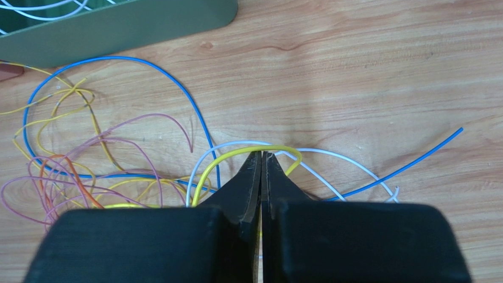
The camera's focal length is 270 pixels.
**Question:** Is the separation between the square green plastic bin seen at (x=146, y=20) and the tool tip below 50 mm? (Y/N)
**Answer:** N

